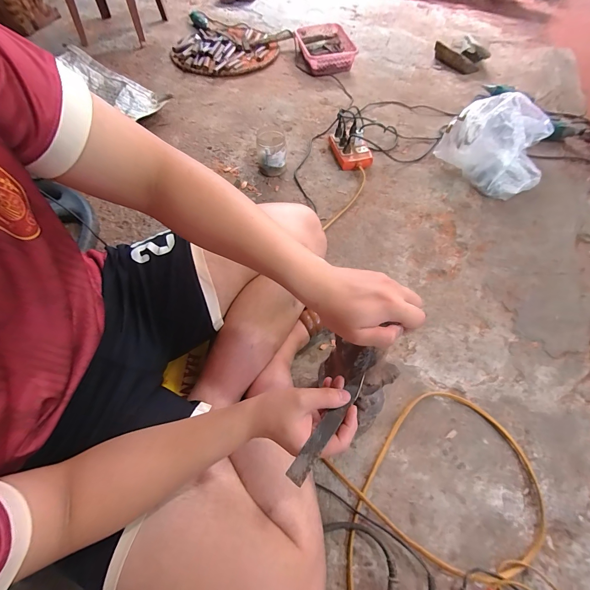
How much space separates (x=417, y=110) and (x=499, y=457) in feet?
3.857

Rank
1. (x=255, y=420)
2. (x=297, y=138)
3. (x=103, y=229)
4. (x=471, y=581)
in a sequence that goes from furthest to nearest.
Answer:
(x=297, y=138) > (x=103, y=229) > (x=471, y=581) > (x=255, y=420)

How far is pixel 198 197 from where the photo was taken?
1.060 ft

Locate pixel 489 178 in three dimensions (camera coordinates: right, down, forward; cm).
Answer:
(57.5, -34.4, 88.4)

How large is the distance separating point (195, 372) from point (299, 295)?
0.390 metres

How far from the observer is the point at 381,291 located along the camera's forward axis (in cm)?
31.0

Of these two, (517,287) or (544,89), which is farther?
(544,89)

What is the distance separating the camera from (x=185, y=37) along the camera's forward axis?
1.363m

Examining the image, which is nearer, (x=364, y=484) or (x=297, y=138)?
(x=364, y=484)

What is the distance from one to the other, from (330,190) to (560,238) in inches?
24.87

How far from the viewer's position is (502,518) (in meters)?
0.502

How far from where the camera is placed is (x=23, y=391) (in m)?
0.306

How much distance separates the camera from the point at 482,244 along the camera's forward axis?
0.812 metres

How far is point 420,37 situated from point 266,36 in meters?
0.710

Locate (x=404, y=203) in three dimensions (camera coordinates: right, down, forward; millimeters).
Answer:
(333, -278, 906)

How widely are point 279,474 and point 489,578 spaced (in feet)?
1.198

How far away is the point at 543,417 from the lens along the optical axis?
57.9 cm

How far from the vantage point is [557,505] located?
507mm

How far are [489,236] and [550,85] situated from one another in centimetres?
78.2

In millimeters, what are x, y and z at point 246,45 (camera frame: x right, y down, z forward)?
(-210, -1090, 1305)

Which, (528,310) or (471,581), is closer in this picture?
(471,581)

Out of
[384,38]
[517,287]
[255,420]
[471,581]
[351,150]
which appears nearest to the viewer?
[255,420]

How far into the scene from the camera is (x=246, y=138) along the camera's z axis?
107.0 cm
